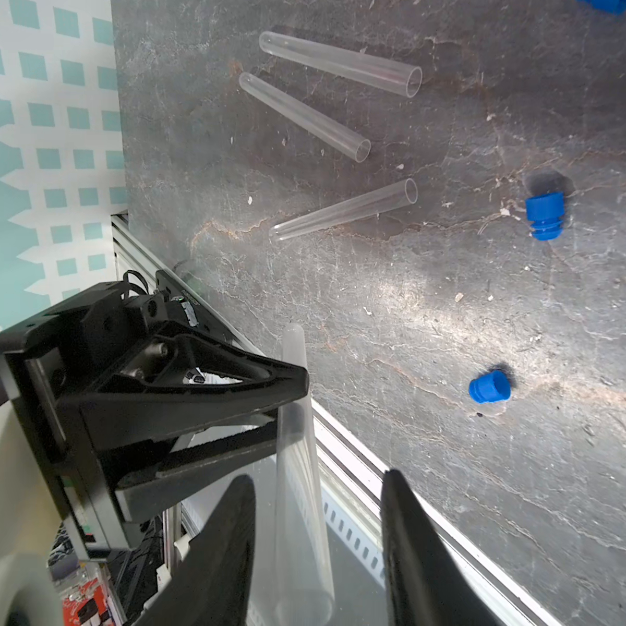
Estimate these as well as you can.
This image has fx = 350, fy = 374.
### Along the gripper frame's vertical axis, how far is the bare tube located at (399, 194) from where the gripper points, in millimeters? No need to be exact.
up: 45

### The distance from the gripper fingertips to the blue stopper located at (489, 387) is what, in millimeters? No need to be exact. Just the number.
156

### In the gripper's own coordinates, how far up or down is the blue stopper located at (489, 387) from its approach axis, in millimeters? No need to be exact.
down: 48

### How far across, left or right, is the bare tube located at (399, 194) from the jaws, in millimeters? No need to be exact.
right: 55

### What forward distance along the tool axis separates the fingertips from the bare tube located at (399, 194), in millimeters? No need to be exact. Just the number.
172

